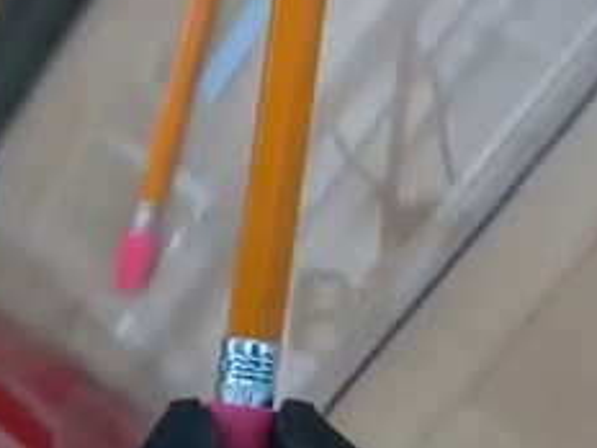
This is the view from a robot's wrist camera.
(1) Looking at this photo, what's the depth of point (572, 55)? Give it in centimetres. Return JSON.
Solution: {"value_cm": 28.1}
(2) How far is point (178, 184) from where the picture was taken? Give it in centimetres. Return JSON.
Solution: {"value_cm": 29.9}
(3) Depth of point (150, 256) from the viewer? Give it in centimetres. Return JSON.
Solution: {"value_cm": 29.9}
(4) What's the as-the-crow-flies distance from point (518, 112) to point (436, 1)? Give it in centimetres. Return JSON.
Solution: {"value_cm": 4.5}
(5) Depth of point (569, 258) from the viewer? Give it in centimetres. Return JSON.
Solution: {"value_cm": 28.0}
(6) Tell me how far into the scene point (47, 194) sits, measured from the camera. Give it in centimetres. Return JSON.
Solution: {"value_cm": 30.7}
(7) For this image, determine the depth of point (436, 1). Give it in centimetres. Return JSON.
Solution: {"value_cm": 28.8}
